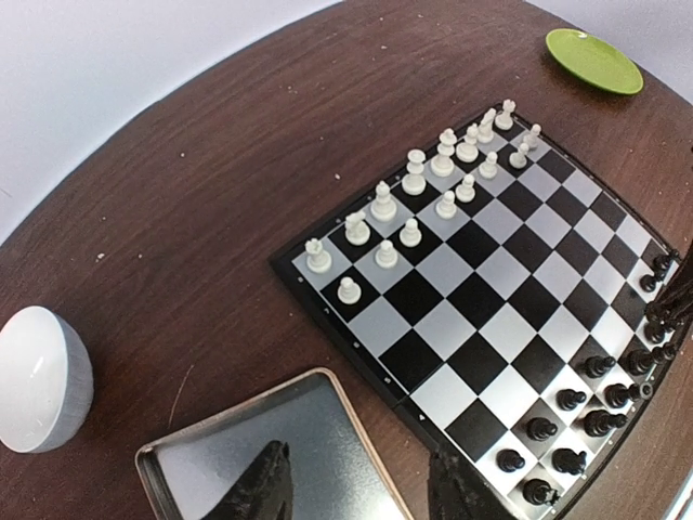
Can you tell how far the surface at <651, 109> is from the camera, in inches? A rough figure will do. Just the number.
14

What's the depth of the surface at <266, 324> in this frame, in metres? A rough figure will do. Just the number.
0.27

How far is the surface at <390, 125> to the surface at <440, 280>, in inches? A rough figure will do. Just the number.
7

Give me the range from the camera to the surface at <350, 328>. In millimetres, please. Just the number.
246

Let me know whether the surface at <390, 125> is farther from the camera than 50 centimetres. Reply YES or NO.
NO

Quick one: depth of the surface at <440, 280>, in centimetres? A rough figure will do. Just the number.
26

